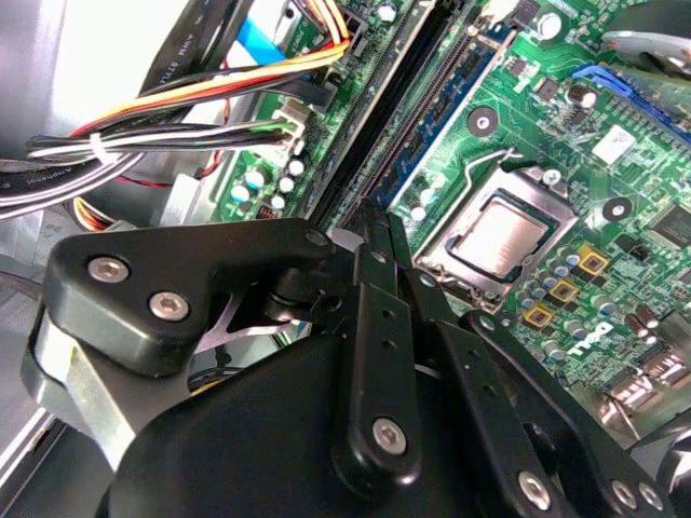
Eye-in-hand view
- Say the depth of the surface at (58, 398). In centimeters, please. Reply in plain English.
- Estimated at 8.0 centimeters.
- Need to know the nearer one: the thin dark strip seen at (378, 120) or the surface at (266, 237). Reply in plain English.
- Closer: the surface at (266, 237)
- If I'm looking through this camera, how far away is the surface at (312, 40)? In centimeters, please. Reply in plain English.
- The surface at (312, 40) sits about 15.6 centimeters away.
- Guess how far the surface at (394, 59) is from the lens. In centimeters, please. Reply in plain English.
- 14.7 centimeters.
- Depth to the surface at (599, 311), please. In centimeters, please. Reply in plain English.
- Estimated at 21.4 centimeters.
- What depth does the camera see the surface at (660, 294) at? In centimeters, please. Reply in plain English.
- Its depth is about 20.9 centimeters.
